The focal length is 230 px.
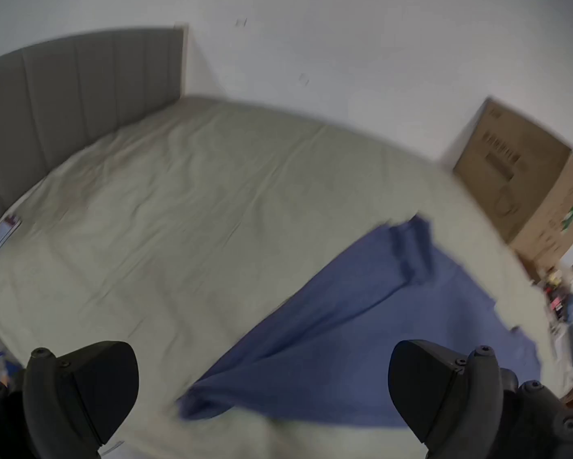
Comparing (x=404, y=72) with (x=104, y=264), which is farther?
(x=404, y=72)

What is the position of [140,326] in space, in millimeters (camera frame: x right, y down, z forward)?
(-173, 119, 224)

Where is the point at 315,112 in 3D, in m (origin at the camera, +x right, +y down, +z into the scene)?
(0.145, -0.555, 1.004)

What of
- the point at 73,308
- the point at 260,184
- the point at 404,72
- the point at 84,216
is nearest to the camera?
the point at 73,308

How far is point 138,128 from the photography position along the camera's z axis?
592mm

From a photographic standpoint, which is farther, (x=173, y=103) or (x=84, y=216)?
(x=173, y=103)

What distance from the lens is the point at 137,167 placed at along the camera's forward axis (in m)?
0.440

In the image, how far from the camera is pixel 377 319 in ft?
1.025

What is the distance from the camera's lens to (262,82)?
0.924 meters

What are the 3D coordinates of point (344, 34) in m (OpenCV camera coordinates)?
(0.271, -0.826, 0.736)

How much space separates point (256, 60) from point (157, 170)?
77.1cm

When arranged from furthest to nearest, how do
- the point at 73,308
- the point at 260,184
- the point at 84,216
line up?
1. the point at 260,184
2. the point at 84,216
3. the point at 73,308

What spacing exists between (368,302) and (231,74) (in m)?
1.086

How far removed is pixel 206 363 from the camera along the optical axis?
0.721ft

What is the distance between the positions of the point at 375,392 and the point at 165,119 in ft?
2.981

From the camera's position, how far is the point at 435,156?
1.051 metres

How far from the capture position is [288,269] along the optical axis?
34.5 cm

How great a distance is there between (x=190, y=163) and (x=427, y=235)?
1.890 feet

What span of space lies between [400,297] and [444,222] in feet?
1.259

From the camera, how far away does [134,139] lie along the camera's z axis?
53.0 cm

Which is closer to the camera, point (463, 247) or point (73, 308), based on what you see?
point (73, 308)

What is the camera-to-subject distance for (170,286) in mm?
275

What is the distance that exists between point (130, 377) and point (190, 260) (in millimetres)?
262
